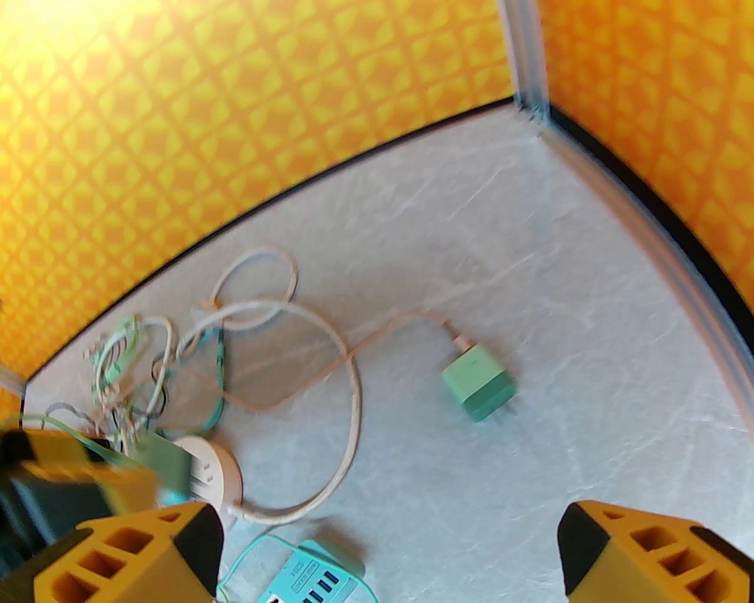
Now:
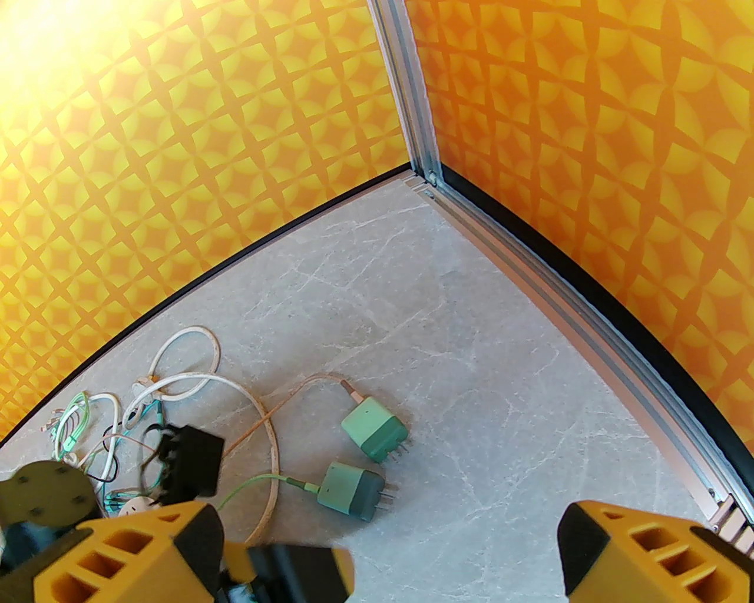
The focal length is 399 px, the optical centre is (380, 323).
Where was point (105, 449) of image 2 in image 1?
[153, 380]
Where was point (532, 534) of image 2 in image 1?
hidden
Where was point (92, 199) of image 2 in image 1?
[156, 109]
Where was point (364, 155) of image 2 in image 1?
[468, 80]
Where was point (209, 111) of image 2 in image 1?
[297, 18]
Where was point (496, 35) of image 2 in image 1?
out of view
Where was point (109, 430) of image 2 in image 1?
[160, 359]
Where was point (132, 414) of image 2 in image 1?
[188, 343]
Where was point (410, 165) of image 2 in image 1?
[514, 98]
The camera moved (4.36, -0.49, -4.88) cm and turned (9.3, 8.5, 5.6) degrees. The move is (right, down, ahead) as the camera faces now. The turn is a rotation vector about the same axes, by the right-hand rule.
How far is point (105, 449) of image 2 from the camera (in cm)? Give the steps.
Match in image 1: (153, 380)
Lens distortion: too large to triangulate
Estimated depth ≈ 41.2 cm
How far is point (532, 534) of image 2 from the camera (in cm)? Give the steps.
Match in image 1: hidden, so can't triangulate
Estimated depth ≈ 26.6 cm
